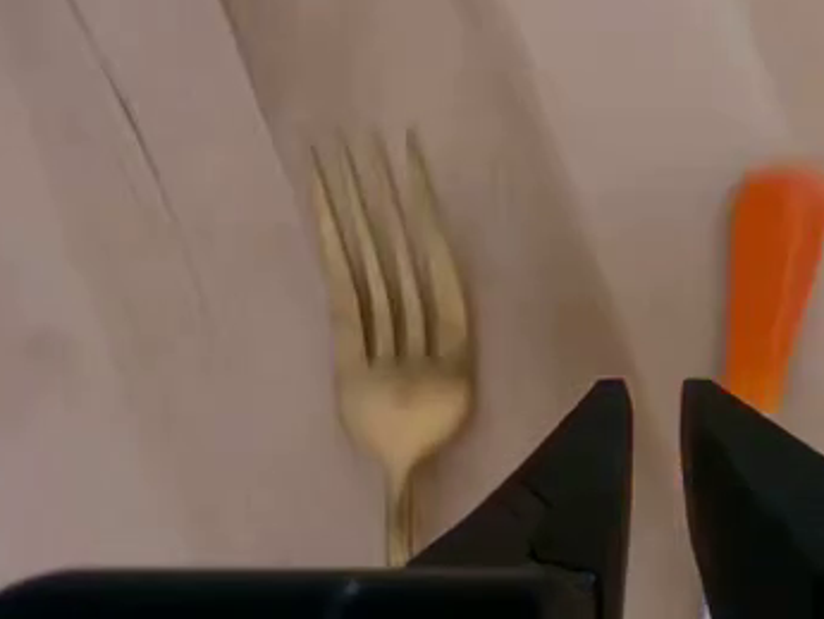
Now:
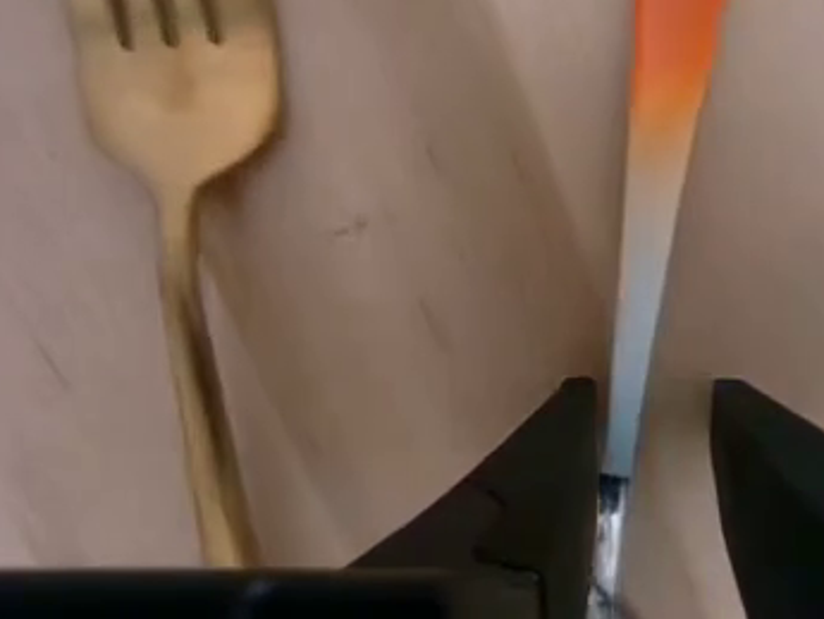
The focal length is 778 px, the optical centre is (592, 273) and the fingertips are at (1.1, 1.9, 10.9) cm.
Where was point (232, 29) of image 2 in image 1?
[443, 350]
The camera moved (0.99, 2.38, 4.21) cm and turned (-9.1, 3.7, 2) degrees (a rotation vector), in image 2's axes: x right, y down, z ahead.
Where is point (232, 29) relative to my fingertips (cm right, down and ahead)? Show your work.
In image 1: (443, 350)
Lens distortion: small
With the camera's turn undone = (443, 350) rotated by (9.1, -3.7, -2) degrees = (391, 232)
Shift in y = 232 − 29 = 203 px
Pixels from centre = 232 − 273 = -41 px
Depth = (focal length × move down − pixels from centre × move ahead) / shift = (778 × 2.38 − (-41) × 4.21) / 203 = (1851.64 − (-172.61)) / 203 = 2024.25 / 203 = 10.0 cm
Right of the camera = (x − centre x) × depth / focal length = (232 − 592) × 10.0 / 778 = -4.6 cm
Down from the camera = (y − centre y) × depth / focal length = (29 − 273) × 10.0 / 778 = -3.1 cm
From the fingertips = (right, down, depth) − fingertips = (-4.6, -3.1, 10.0) − (1.1, 1.9, 10.9) = (-5.7, -5.0, -0.9) cm
Would closing now pinch that exact spot? no
